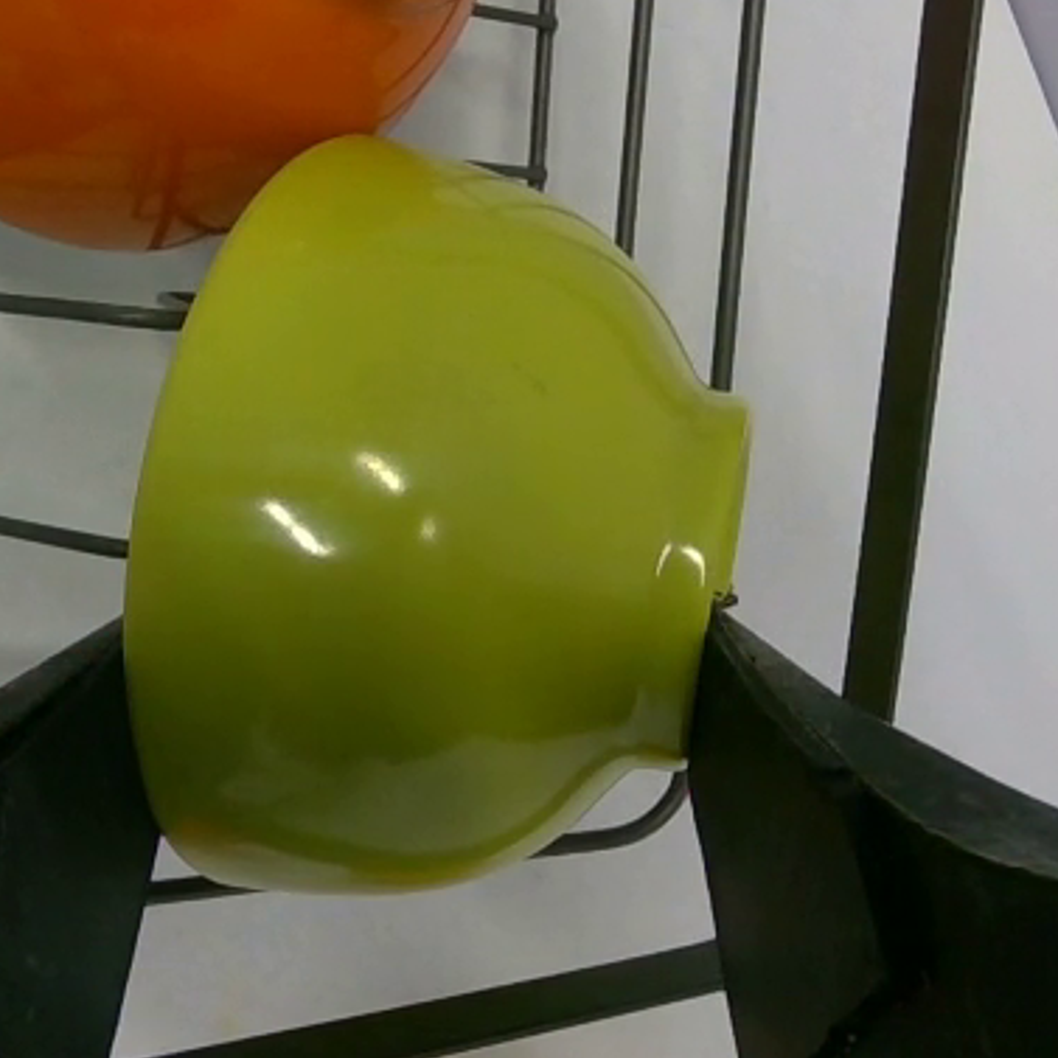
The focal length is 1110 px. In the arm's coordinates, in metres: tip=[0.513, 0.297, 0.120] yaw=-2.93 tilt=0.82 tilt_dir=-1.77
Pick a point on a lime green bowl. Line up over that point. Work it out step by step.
Lime green bowl: pixel (442, 475)
Going straight down, the gripper lands at: (429, 628)
Error right in the image ≈ -0.009 m
Error up in the image ≈ 0.024 m
Image right, in the arm's axes = (cos(yaw), sin(yaw)) = (cos(-2.93), sin(-2.93)) = (-0.978, -0.210)
Image up, in the arm's axes = (-sin(yaw), cos(yaw)) = (0.210, -0.978)
Move = error right × image right + error up × image up = -0.009 × (-0.978, -0.210) + 0.024 × (0.210, -0.978) = (0.014, -0.022) m
Goal = tip + move = (0.513, 0.297) + (0.014, -0.022) = (0.527, 0.275) m
Length of the move = √(0.014² + (-0.022)²) = 0.026 m
Lined up to begin with (within 0.02 m)? 0.026 ≥ 0.02, so no
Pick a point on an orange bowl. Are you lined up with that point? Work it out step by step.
Orange bowl: pixel (94, 21)
Going straight down, the gripper lands at: (429, 628)
Error right in the image ≈ -0.040 m
Error up in the image ≈ 0.074 m
Image right, in the arm's axes = (cos(yaw), sin(yaw)) = (cos(-2.93), sin(-2.93)) = (-0.978, -0.210)
Image up, in the arm's axes = (-sin(yaw), cos(yaw)) = (0.210, -0.978)
Move = error right × image right + error up × image up = -0.040 × (-0.978, -0.210) + 0.074 × (0.210, -0.978) = (0.055, -0.064) m
Goal = tip + move = (0.513, 0.297) + (0.055, -0.064) = (0.568, 0.233) m
Length of the move = √(0.055² + (-0.064)²) = 0.084 m
Lined up (within 0.02 m)? 0.084 ≥ 0.02, so no
